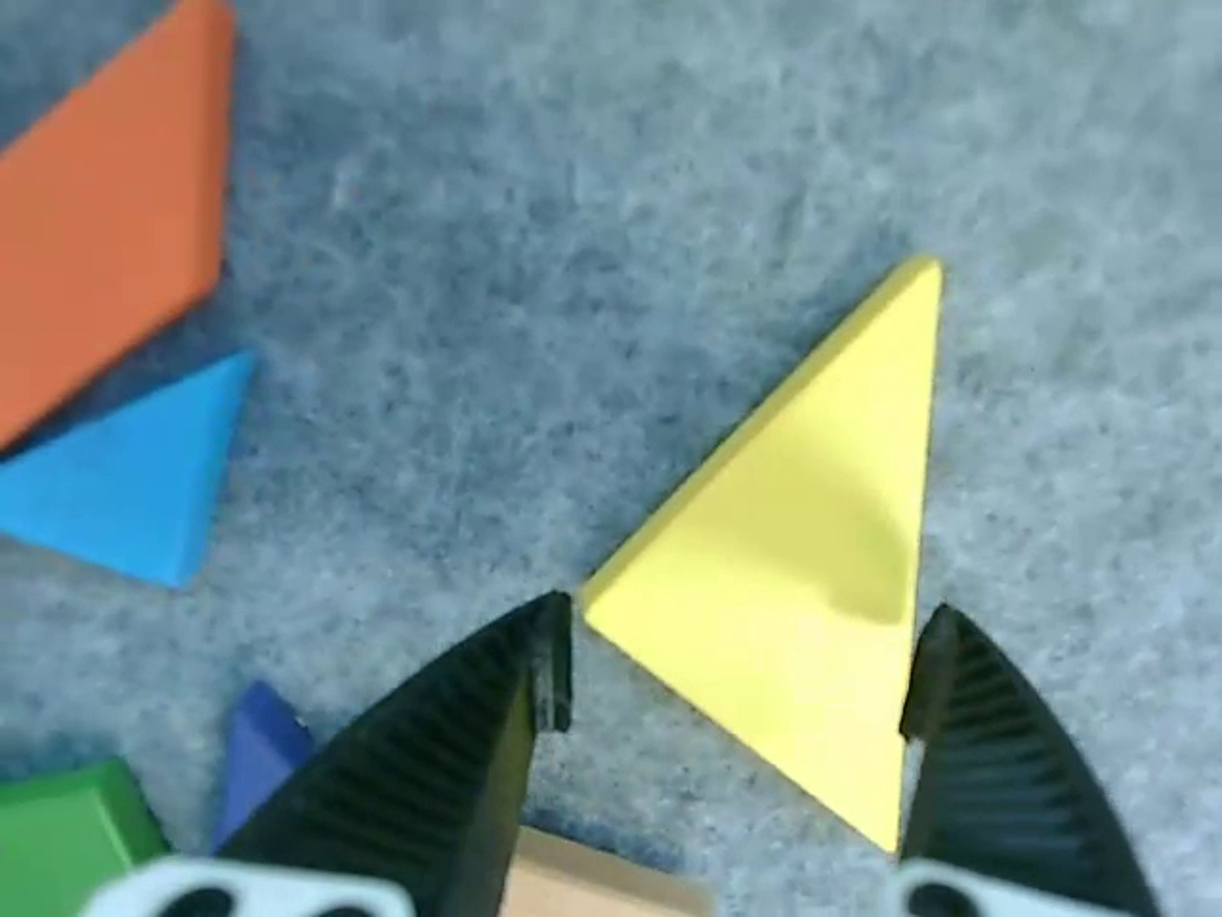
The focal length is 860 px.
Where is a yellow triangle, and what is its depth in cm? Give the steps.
Position in the image: (760, 593)
Edges: (639, 533), (917, 554)
Size in the image = √((917 - 639)² + (554 - 533)²) = 279 px
Physical size ≈ 4.1 cm
Depth = focal length · physical size / size in the image = 860 · 4.1 / 279 = 12.6 cm
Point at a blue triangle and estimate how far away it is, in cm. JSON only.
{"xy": [117, 495], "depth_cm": 11.6}
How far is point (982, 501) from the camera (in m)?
0.13
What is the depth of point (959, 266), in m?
0.12
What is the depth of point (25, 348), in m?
0.11
